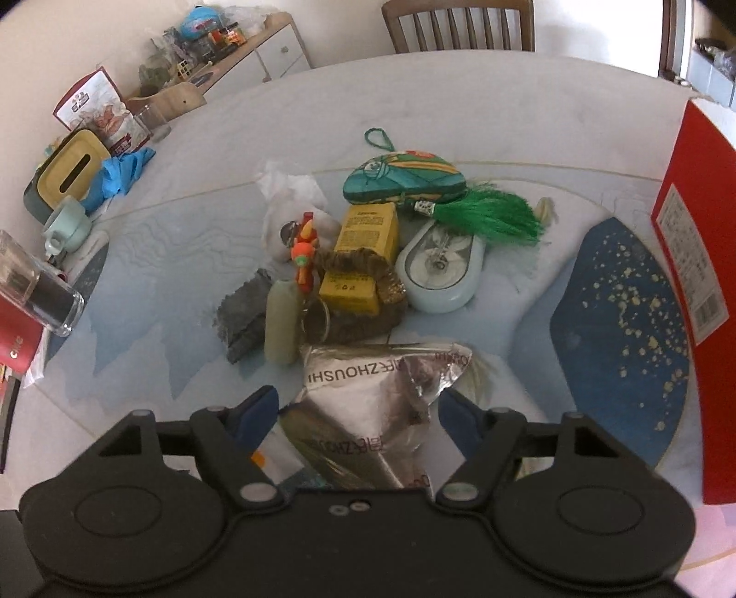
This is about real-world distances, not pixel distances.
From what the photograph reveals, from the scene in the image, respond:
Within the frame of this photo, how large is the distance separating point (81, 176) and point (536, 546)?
2.606 feet

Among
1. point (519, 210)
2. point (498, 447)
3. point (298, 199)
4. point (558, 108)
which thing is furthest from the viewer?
point (558, 108)

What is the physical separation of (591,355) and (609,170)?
17.5 cm

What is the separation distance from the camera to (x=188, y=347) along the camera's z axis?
24.5cm

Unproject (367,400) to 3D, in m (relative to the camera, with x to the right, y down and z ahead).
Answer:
(0.003, 0.033, 0.130)

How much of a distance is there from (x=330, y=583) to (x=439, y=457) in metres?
0.14

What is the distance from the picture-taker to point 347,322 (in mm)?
202

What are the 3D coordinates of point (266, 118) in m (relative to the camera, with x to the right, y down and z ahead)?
(-0.130, -0.272, 0.408)

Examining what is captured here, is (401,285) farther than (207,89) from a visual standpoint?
No

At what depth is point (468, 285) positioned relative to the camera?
0.19m

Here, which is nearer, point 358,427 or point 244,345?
point 358,427

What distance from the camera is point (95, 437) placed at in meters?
0.23

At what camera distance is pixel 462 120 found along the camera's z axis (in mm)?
289

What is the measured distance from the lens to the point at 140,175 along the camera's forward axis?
480mm

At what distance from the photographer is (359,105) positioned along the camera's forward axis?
13.85 inches

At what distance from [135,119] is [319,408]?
0.72 metres

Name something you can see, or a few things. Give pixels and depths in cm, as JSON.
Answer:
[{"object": "foil pouch", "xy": [377, 396], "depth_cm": 13.1}, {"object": "desk", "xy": [184, 152], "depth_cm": 44.9}]

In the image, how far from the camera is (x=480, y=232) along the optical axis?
202mm
